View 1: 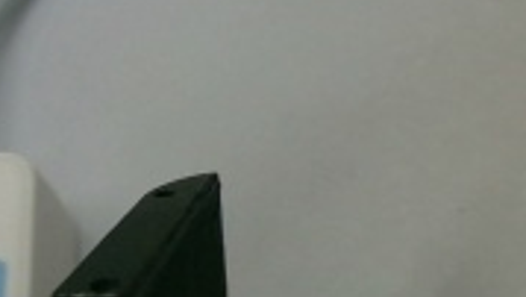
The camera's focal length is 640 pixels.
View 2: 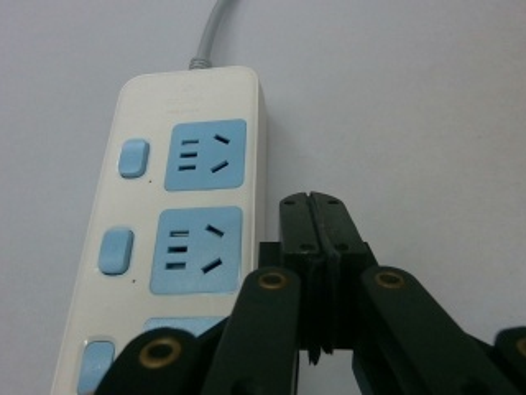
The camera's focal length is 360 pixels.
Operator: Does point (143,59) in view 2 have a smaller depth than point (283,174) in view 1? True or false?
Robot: false
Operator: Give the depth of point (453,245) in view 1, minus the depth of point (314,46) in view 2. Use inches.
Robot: -1.7 inches
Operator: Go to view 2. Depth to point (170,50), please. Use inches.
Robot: roughly 9.0 inches
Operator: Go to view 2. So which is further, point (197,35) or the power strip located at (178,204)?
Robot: point (197,35)
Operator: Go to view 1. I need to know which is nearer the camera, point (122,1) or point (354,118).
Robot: point (354,118)
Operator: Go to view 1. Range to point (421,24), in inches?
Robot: roughly 9.0 inches
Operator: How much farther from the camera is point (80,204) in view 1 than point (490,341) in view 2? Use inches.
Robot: 2.4 inches
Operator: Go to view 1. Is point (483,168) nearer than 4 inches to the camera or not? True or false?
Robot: false
